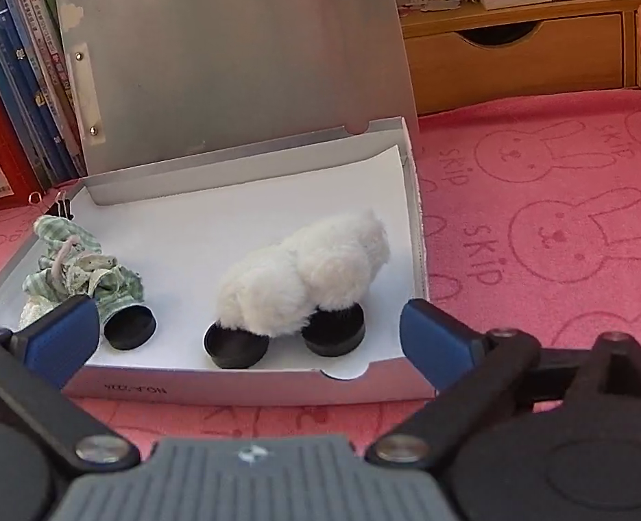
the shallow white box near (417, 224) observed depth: 28.4 cm.
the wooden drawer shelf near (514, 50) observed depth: 37.9 cm.
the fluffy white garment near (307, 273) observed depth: 23.9 cm.
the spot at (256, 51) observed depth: 39.1 cm.
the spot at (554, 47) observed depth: 37.1 cm.
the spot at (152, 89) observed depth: 41.7 cm.
